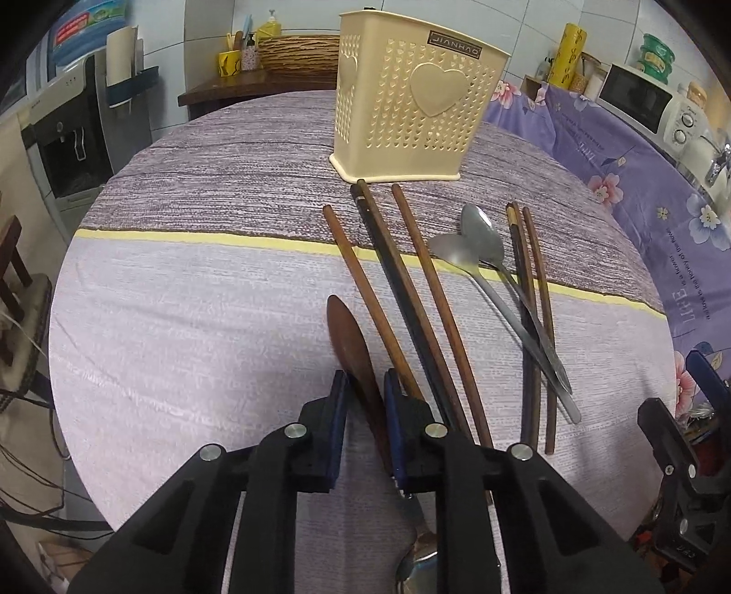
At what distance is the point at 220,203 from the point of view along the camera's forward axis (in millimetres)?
195

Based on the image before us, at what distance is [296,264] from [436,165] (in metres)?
0.177

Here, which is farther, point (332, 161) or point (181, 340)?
point (332, 161)

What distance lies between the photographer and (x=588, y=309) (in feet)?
0.613

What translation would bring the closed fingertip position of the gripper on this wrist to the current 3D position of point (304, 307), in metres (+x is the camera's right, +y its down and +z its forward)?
(-0.033, -0.034, 0.020)

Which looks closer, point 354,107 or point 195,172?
point 354,107

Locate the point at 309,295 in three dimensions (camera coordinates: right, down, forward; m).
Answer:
(-0.032, -0.006, 0.156)

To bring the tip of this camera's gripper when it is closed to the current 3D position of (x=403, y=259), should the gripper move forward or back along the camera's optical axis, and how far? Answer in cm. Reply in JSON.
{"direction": "forward", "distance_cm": 5.2}

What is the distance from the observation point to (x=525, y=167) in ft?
1.164

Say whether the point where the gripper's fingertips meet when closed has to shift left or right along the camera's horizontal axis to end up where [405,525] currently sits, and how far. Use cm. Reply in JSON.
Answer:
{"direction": "right", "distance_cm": 1.7}

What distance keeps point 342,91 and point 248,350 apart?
21.1cm

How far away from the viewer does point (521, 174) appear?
0.323 metres

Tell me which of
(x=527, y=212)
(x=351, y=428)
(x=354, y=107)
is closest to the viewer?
(x=351, y=428)

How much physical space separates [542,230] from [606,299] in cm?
10.0

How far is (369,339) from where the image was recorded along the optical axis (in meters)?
0.145

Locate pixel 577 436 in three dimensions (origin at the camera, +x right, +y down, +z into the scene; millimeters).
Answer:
(131, 80, 122)

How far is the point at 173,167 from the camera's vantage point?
0.737ft

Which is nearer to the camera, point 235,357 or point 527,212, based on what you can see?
point 235,357

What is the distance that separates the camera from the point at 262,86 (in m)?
0.538

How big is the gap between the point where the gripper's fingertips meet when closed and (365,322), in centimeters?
3.3

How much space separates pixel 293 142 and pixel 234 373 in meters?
0.261

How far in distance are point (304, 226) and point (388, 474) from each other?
0.162 m

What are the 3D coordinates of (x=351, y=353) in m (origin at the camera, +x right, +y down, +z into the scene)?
(-0.007, 0.023, 0.132)

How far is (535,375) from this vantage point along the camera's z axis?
14.2 centimetres

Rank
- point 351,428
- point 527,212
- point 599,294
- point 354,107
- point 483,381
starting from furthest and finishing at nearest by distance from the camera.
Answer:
point 527,212
point 599,294
point 354,107
point 483,381
point 351,428

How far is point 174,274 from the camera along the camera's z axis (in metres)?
0.150
